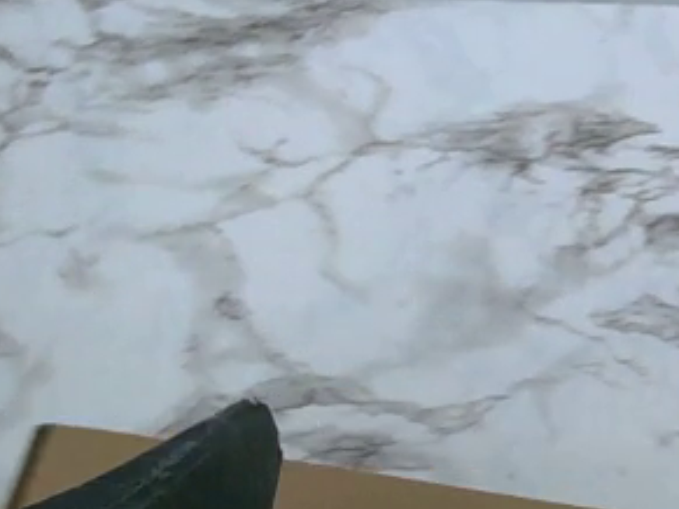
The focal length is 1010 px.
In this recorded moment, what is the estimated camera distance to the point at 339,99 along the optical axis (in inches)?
18.38

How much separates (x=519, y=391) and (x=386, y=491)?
19.8 centimetres

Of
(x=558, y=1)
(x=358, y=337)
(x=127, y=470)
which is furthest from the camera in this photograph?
(x=558, y=1)

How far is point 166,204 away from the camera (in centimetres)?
45.0

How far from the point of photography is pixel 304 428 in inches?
15.93

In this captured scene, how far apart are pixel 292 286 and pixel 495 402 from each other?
9.6cm

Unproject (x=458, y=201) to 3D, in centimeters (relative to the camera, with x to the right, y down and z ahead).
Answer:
(5.2, -2.3, 44.2)

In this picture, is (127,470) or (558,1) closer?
(127,470)

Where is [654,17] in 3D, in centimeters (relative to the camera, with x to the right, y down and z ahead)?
(15.2, -11.7, 47.9)

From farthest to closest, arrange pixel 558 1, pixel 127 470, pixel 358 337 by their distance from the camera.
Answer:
pixel 558 1 > pixel 358 337 > pixel 127 470

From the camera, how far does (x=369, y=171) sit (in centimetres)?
45.1

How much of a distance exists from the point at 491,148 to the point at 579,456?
14.4 cm

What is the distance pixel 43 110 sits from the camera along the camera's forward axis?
47.2 cm

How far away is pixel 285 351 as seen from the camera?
0.418 metres

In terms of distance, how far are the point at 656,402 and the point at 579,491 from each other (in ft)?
0.162

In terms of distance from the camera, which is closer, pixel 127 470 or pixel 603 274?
pixel 127 470

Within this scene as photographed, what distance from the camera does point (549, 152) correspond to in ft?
1.474

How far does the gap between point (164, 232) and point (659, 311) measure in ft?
0.678

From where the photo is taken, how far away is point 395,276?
429 mm

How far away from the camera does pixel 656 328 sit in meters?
0.410

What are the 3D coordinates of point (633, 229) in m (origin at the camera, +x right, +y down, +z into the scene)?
(0.128, -0.011, 0.431)

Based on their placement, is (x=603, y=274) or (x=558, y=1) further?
(x=558, y=1)
